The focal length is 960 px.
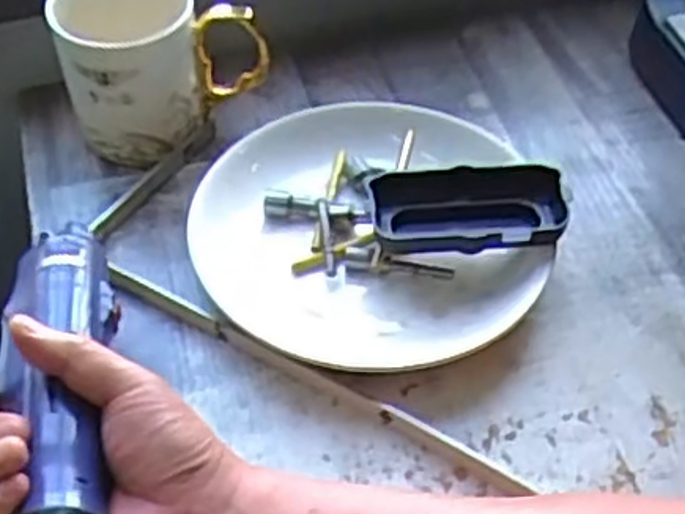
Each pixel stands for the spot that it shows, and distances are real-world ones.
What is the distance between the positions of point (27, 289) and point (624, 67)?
0.45m

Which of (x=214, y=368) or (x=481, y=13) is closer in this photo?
(x=214, y=368)

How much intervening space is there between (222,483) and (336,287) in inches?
6.98

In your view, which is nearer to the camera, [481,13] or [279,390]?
[279,390]

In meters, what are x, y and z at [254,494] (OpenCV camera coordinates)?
(-0.037, 0.100, 0.398)

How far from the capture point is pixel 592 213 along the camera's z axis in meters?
0.60

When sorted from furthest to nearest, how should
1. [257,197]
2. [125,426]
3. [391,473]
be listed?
[257,197] → [391,473] → [125,426]

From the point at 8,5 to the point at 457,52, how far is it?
0.30m

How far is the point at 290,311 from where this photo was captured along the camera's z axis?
1.779 ft

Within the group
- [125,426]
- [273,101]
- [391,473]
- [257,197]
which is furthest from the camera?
[273,101]

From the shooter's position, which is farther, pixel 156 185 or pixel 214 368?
pixel 156 185

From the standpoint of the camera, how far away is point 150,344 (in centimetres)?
52.8

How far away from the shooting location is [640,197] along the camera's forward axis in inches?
23.91

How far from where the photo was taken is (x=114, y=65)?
0.56m

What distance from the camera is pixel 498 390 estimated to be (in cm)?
51.3

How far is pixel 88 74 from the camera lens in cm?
57.7

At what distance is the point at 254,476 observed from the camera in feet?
1.33

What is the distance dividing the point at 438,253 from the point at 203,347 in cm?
14.0

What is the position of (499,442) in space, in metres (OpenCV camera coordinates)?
(0.081, 0.096, 0.485)

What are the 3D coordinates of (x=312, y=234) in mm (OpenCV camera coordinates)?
(-17, -12, 564)

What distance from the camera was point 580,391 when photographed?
50.7 centimetres

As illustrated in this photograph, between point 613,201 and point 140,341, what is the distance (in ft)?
0.99
